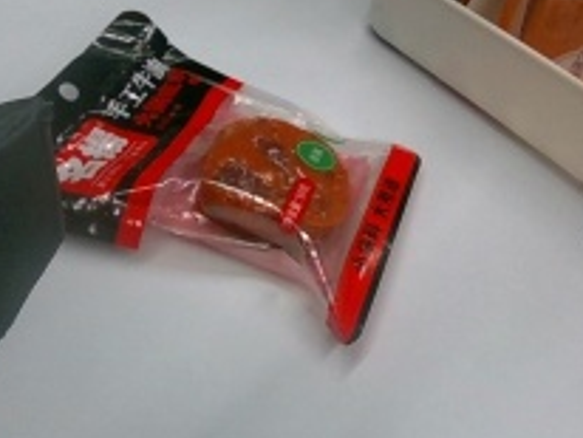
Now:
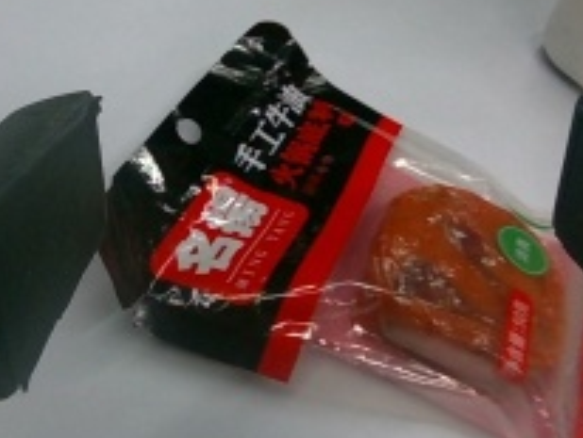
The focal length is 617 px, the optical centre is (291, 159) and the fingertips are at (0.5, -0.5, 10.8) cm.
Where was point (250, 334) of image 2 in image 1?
[107, 218]
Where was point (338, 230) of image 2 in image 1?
[176, 150]
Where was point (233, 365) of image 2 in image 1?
[100, 242]
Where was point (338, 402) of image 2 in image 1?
[181, 266]
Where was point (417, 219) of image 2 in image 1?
[238, 139]
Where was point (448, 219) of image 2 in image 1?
[262, 138]
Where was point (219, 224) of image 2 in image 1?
[90, 152]
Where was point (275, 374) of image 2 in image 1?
[128, 244]
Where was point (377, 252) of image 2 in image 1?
[205, 163]
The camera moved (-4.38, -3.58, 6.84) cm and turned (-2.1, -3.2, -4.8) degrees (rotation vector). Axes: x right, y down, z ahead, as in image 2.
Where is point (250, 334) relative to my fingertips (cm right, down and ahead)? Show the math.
In image 1: (107, 218)
Lens distortion: small
Corrected for the turn = (107, 218) rotated by (2.1, 3.2, 4.8) degrees = (141, 181)
Shift in y = 181 − 334 = -153 px
Pixels from centre = 181 − 159 = 22 px
Depth = (focal length × move down − pixels from centre × move ahead) / shift = (617 × (-3.58) − 22 × 6.84) / (-153) = (-2208.86 − 150.48) / (-153) = -2359.34 / (-153) = 15.4 cm
Right of the camera = (x − centre x) × depth / focal length = (250 − 291) × 15.4 / 617 = -1.0 cm
Down from the camera = (y − centre y) × depth / focal length = (334 − 159) × 15.4 / 617 = 4.4 cm
Offset = (right, down, depth) − fingertips = (-1.0, 4.4, 15.4) − (0.5, -0.5, 10.8) = (-1.5, 4.9, 4.6) cm
Is that point where the fingertips would close? no
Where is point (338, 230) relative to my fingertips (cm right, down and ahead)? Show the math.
In image 1: (176, 150)
Lens distortion: small
Corrected for the turn = (176, 150) rotated by (2.1, 3.2, 4.8) degrees = (213, 119)
Shift in x = 213 − 338 = -125 px
Pixels from centre = 213 − 291 = -78 px
Depth = (focal length × move right − pixels from centre × move ahead) / shift = (617 × (-4.38) − (-78) × 6.84) / (-125) = (-2702.46 − (-533.52)) / (-125) = -2168.94 / (-125) = 17.4 cm
Right of the camera = (x − centre x) × depth / focal length = (338 − 291) × 17.4 / 617 = 1.3 cm
Down from the camera = (y − centre y) × depth / focal length = (230 − 159) × 17.4 / 617 = 2.0 cm
Offset = (right, down, depth) − fingertips = (1.3, 2.0, 17.4) − (0.5, -0.5, 10.8) = (0.8, 2.5, 6.6) cm
Is that point where the fingertips would close? no
